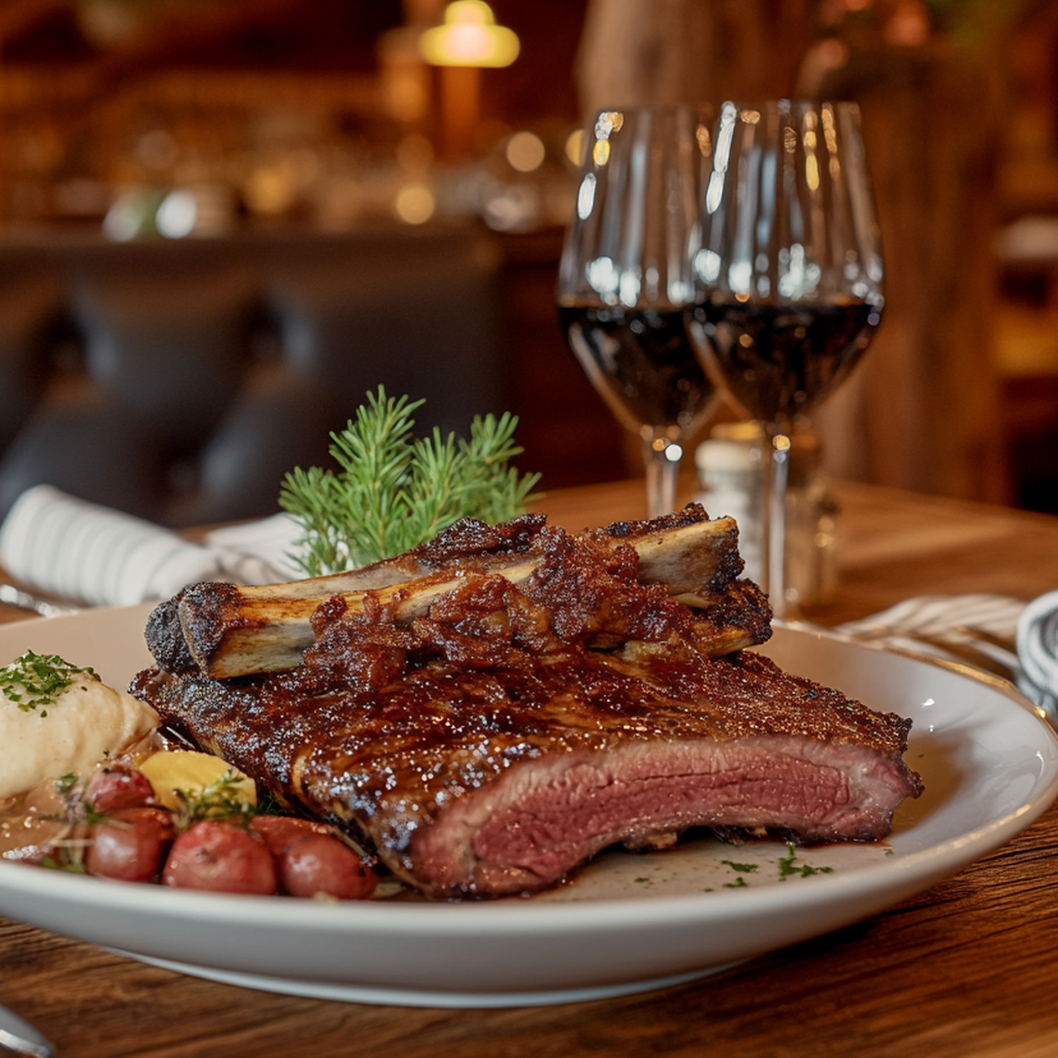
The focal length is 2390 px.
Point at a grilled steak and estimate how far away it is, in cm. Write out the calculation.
Pixel: (539, 727)
Opposite edges: (134, 686), (904, 748)
Span in pixels = √((904 - 134)² + (748 - 686)²) = 772 px
True span ≈ 19.1 cm
Depth = focal length × true span / span in pixels = 2390 × 19.1 / 772 = 59.1 cm
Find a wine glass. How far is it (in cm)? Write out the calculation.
Pixel: (783, 276)
Opposite edges: (778, 611), (789, 101)
Span in pixels = √((789 - 778)² + (611 - 101)²) = 510 px
True span ≈ 17.1 cm
Depth = focal length × true span / span in pixels = 2390 × 17.1 / 510 = 80.1 cm
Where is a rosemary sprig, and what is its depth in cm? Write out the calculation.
Pixel: (401, 483)
Opposite edges: (288, 511), (519, 449)
Span in pixels = √((519 - 288)² + (511 - 449)²) = 239 px
True span ≈ 7.4 cm
Depth = focal length × true span / span in pixels = 2390 × 7.4 / 239 = 74.0 cm
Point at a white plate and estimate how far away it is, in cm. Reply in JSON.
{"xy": [440, 938], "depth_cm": 50.2}
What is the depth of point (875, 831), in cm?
59.7
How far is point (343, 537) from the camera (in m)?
0.752
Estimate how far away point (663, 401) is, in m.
0.842
